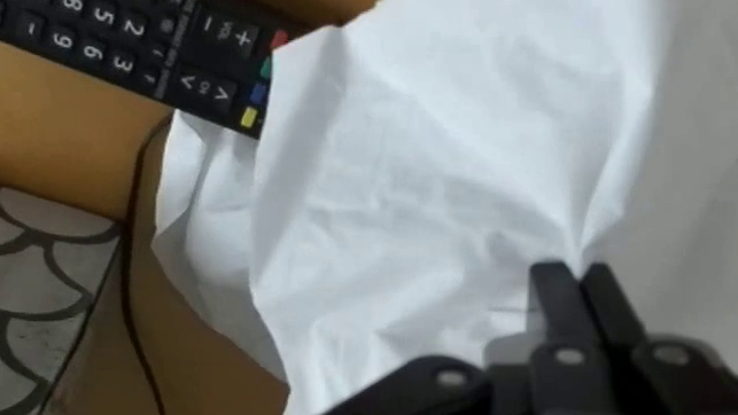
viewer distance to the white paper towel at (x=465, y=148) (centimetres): 16
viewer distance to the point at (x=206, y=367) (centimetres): 40
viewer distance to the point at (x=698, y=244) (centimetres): 15
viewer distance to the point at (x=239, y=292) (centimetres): 35
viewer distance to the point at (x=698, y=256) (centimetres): 15
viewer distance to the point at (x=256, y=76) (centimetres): 31
